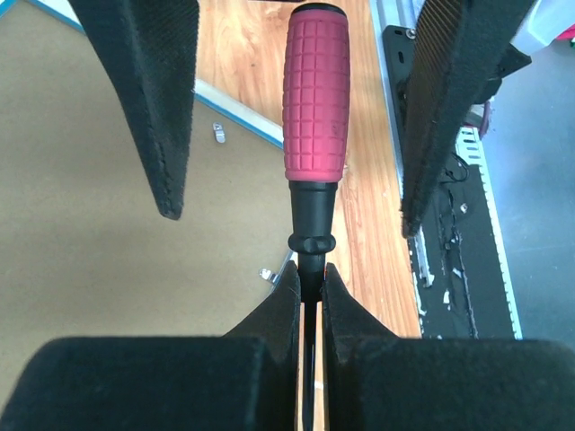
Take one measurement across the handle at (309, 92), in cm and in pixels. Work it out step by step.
Real span ≈ 2.0 cm
Edge pixels: (284, 91), (348, 94)
Span in the image = sqrt((348 - 284)^2 + (94 - 91)^2) = 64 px
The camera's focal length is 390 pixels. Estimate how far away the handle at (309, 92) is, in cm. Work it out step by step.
Depth = focal length * real span / span in the image = 390 * 2.0 / 64 = 12.2 cm
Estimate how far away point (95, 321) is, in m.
0.291
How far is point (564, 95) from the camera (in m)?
0.560
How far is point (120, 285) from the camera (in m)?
0.302
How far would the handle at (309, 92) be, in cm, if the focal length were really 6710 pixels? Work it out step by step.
Depth = focal length * real span / span in the image = 6710 * 2.0 / 64 = 209.7 cm
